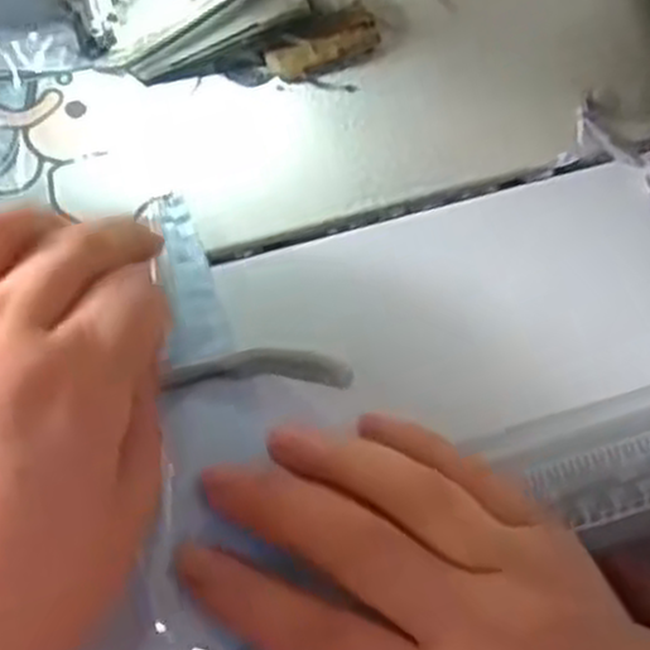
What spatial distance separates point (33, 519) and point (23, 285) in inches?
2.21

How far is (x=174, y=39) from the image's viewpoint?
0.314 meters

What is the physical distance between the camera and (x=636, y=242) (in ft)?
1.044

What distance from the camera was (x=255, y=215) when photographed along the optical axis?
1.030 feet

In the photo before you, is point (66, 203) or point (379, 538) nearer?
point (379, 538)

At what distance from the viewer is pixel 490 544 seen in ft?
0.848

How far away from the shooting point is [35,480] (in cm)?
20.5

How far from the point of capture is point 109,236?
0.250m

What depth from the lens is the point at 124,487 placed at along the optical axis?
230 millimetres

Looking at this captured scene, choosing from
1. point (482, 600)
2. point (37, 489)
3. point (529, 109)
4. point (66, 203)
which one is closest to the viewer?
point (37, 489)

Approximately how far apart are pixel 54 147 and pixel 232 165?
59 mm

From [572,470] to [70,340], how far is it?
0.519ft

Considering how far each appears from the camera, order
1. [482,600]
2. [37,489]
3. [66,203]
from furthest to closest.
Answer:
1. [66,203]
2. [482,600]
3. [37,489]

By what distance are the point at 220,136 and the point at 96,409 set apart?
137mm

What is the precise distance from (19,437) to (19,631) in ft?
0.138

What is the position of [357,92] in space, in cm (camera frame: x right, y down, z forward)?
(1.1, -8.1, 33.4)

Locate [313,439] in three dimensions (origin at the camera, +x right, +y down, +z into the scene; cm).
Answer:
(-0.3, 3.2, 26.8)

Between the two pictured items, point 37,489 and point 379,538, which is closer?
point 37,489

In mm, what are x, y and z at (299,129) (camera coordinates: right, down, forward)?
(-9, -67, 327)

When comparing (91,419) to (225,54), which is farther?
(225,54)

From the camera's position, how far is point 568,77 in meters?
0.342

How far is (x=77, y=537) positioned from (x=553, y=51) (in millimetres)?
240

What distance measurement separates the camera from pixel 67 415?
211 mm
